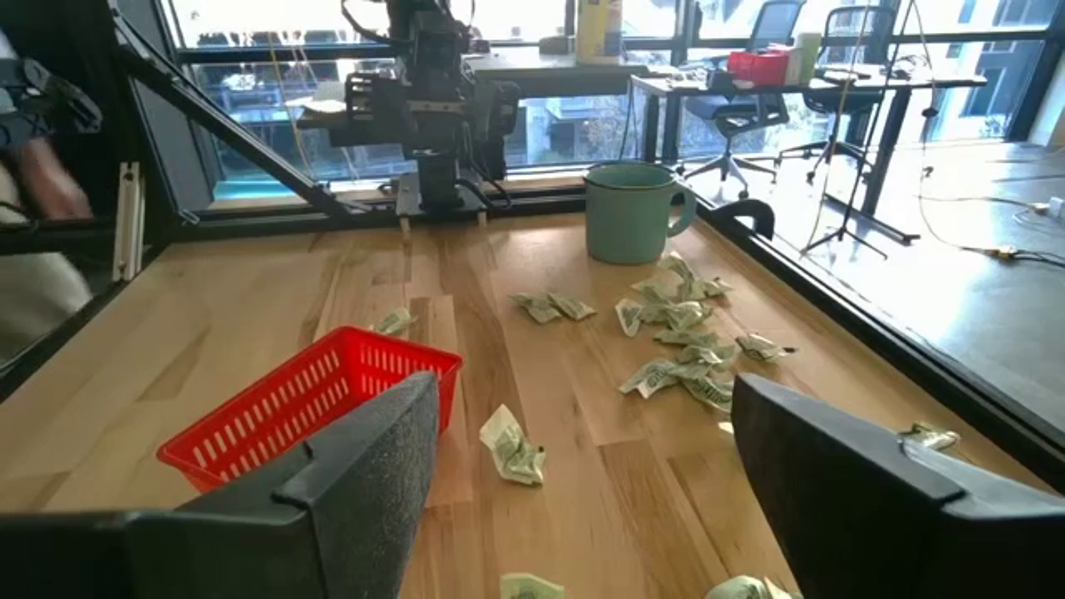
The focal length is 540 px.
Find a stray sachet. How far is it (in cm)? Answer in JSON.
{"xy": [520, 458], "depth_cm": 37.6}
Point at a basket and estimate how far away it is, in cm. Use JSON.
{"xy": [356, 360], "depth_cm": 41.8}
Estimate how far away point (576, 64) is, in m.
1.347
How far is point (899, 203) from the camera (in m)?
3.353
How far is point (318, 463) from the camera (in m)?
0.069
